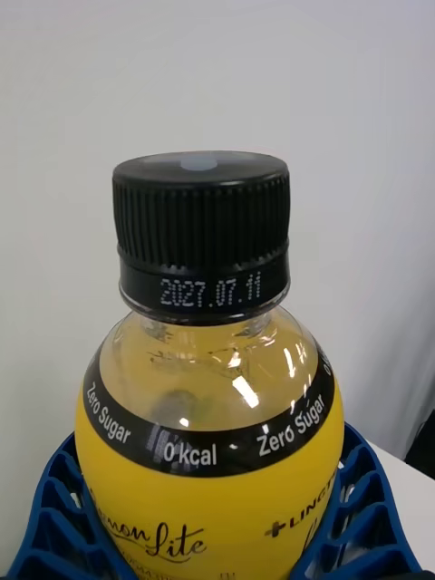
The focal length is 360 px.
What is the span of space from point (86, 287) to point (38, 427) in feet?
0.265

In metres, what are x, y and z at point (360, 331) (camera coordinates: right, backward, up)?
(0.184, -0.455, -0.050)

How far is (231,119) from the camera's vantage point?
221mm

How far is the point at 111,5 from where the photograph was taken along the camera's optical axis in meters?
0.156

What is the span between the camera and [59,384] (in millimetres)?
194

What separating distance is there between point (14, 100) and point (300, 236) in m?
0.228

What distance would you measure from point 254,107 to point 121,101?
95 mm

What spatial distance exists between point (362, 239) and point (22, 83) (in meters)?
0.340

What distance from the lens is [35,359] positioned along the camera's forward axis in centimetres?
18.1

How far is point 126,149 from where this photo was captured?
0.181 meters

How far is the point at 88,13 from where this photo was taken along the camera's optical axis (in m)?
0.152

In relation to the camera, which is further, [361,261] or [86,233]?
[361,261]

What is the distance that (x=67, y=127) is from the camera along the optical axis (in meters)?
0.159

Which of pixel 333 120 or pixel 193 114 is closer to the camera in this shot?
pixel 193 114

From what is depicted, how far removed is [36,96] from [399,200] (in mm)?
394

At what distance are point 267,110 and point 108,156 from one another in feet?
0.398

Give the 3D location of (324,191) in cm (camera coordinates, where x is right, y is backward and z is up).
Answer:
(9.5, -31.1, 8.8)

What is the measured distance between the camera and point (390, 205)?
0.403 metres

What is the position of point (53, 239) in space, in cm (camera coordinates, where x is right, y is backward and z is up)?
(-7.8, -17.0, 2.5)

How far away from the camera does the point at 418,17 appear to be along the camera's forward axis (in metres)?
0.325

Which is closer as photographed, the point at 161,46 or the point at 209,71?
the point at 161,46

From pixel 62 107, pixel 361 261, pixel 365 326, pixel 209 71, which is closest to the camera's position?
pixel 62 107

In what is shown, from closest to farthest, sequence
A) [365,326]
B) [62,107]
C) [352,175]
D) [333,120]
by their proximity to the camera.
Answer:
[62,107] → [333,120] → [352,175] → [365,326]
